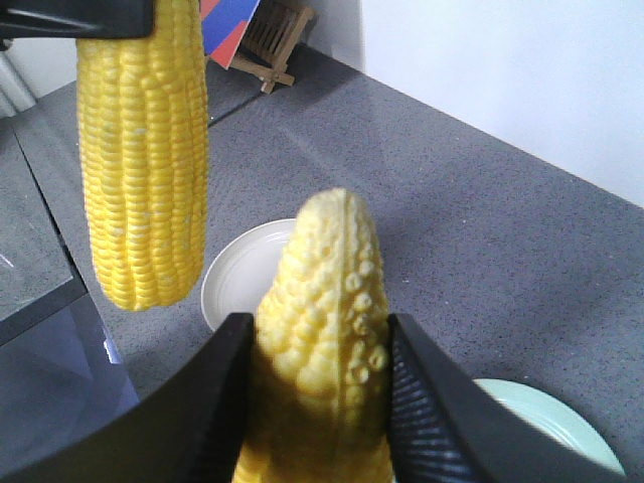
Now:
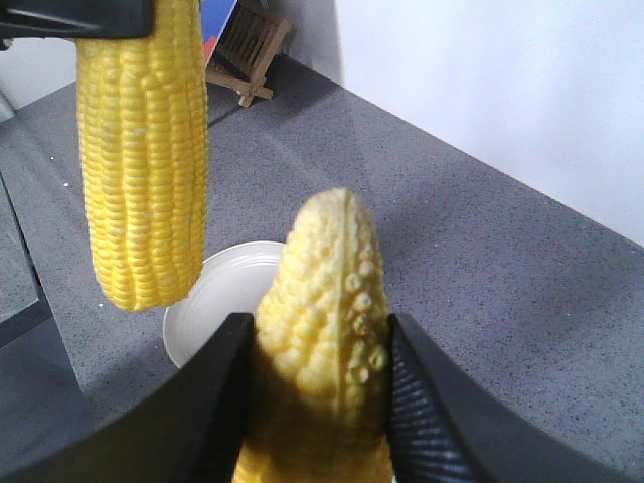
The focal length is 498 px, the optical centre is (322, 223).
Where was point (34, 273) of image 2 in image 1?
[67, 252]
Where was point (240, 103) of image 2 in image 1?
[263, 89]
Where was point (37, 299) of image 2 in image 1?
[71, 277]
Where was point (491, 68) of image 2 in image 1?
[519, 49]
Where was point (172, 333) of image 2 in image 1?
[210, 305]
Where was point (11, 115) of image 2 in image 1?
[33, 103]
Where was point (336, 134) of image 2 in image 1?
[359, 118]
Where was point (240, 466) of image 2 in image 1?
moved
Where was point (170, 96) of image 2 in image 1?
moved
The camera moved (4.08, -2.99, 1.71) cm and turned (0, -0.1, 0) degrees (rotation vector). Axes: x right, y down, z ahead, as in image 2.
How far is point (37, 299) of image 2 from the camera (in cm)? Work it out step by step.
Same point in image 1: (71, 277)
Lens distortion: small
Without the rotation = (71, 277) rotated by (0, 0.1, 0) degrees = (72, 277)
Disparity in x = 72 - 37 = 35 px
Pixels from centre = 72 - 322 = -250 px
Depth = (focal length * move right - pixels from centre * move ahead) / disparity = (498 * 4.08 - (-250) * 1.71) / 35 = (2031.84 - (-427.5)) / 35 = 2459.34 / 35 = 70.3 cm
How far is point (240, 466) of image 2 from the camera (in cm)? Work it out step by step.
Same point in image 1: it moved, so can't triangulate
Depth by eye: about 11.4 cm
